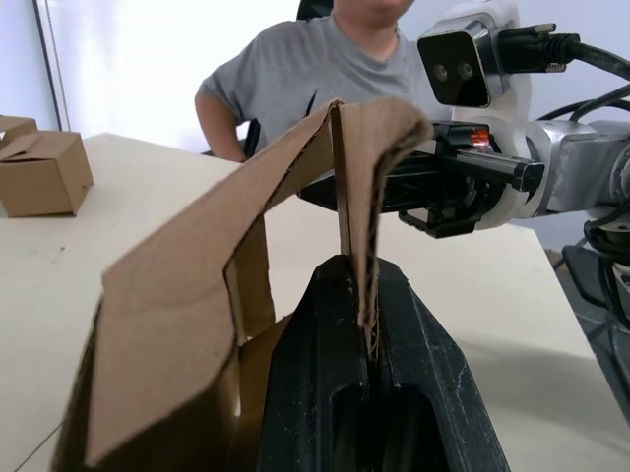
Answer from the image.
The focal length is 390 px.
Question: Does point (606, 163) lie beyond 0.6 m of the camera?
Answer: no

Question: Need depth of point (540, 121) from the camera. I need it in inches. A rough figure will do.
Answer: 9

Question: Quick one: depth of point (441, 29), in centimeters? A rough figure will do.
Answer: 20

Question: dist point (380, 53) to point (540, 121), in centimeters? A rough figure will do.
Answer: 67

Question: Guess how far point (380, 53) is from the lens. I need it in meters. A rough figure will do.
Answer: 0.82

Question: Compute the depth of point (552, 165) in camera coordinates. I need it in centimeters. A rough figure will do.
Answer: 23

